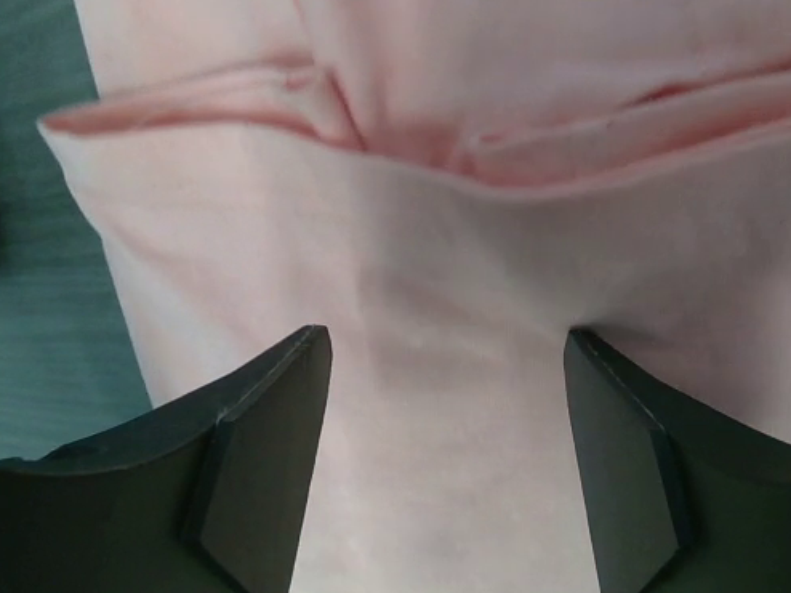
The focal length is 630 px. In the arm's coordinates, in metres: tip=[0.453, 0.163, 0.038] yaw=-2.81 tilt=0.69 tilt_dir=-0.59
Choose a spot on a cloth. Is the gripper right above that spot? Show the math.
Cloth: pixel (450, 124)
Spot straight below the gripper: (461, 324)
Error right in the picture ≈ -0.002 m
Error up in the picture ≈ 0.049 m
Picture right, in the arm's axes = (cos(yaw), sin(yaw)) = (cos(-2.81), sin(-2.81)) = (-0.946, -0.326)
Picture up, in the arm's axes = (-sin(yaw), cos(yaw)) = (0.326, -0.946)
Move = error right × picture right + error up × picture up = -0.002 × (-0.946, -0.326) + 0.049 × (0.326, -0.946) = (0.018, -0.046) m
New position = tip + move = (0.453, 0.163) + (0.018, -0.046) = (0.471, 0.117) m
Length of the move = √(0.018² + (-0.046)²) = 0.049 m
Lined up (within 0.02 m)? 0.049 ≥ 0.02, so no
